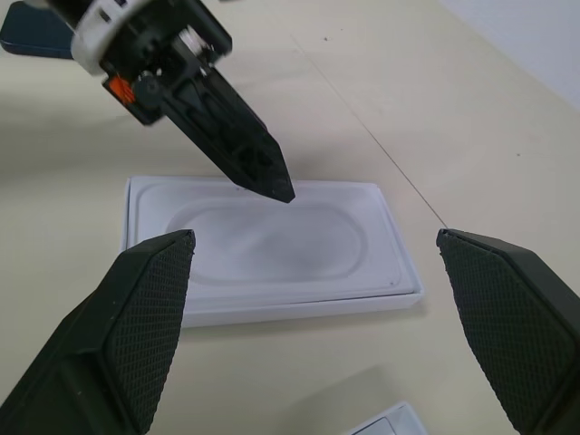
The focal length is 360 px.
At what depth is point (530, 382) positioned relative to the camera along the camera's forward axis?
2.55 inches

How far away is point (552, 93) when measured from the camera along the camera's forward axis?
1.635 ft

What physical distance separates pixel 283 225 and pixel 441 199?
147 mm

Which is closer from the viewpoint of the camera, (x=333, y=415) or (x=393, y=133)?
(x=333, y=415)

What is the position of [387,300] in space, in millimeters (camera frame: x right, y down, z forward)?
(63, 51, 220)

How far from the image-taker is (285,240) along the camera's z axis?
0.761 ft

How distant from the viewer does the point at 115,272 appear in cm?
7.1

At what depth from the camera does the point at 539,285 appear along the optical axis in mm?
66

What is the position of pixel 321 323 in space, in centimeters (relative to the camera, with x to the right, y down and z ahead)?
(2.1, 6.1, 20.4)

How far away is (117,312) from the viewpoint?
61mm

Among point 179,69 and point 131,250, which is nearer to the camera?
point 131,250

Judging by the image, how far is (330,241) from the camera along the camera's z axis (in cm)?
24.0

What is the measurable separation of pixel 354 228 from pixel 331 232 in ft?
0.065

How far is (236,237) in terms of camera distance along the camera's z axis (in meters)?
0.225

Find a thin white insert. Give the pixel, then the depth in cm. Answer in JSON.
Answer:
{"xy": [271, 245], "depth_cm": 22.7}

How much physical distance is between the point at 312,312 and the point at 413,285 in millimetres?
73

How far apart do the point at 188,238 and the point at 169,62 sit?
0.107 meters

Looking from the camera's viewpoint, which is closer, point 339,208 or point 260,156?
point 260,156
